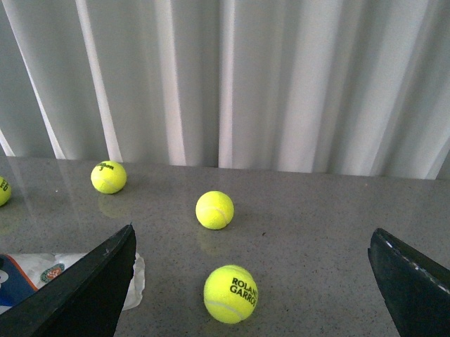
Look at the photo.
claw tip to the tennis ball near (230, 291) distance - 252 millimetres
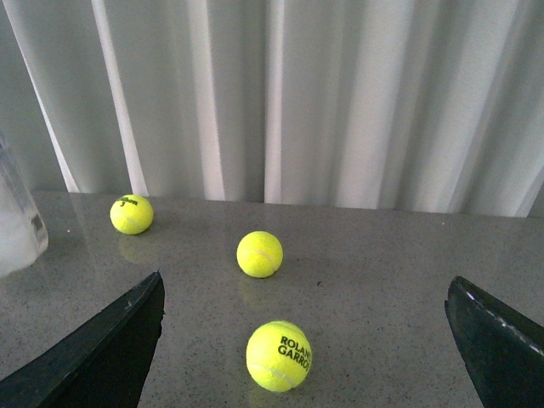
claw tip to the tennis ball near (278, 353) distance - 251 millimetres
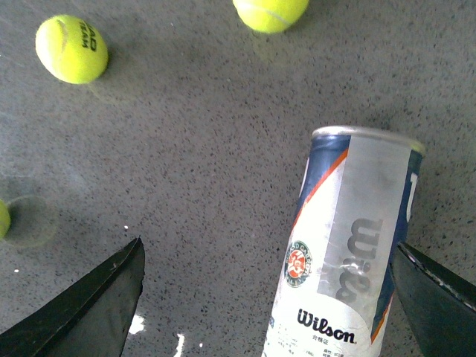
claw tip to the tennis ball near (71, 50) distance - 301 millimetres
